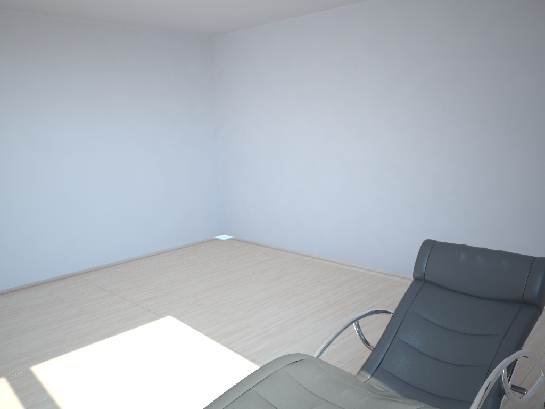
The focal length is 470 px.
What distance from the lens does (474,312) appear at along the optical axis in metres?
2.61

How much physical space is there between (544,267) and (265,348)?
205 centimetres

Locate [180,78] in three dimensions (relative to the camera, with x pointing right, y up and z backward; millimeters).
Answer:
(-1244, 1713, -6397)

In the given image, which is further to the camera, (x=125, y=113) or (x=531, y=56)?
(x=125, y=113)

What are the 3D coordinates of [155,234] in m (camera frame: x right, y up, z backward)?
(-1.57, -0.41, -6.36)

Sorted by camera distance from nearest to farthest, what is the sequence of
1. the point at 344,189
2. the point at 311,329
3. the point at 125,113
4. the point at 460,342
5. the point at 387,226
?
the point at 460,342, the point at 311,329, the point at 387,226, the point at 344,189, the point at 125,113

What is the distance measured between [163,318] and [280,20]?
3.78 metres

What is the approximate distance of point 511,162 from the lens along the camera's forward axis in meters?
4.20

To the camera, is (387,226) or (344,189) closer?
(387,226)

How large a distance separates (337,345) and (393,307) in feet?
3.09

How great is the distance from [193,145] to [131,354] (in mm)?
3624

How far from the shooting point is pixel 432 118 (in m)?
4.65

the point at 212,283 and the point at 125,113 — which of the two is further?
the point at 125,113

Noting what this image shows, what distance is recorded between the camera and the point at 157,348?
3.71m

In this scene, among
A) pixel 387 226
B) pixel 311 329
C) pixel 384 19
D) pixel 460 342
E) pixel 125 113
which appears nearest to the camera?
pixel 460 342

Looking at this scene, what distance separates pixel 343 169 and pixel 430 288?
2.79 metres

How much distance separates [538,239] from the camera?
414 centimetres

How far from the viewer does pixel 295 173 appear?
601 centimetres

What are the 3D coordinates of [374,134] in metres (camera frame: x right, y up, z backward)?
(1.11, 0.76, -5.13)

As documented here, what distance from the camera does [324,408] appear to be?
5.69 ft

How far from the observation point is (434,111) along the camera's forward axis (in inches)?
182

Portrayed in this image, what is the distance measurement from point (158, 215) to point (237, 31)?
2704 millimetres

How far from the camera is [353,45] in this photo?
16.9 ft
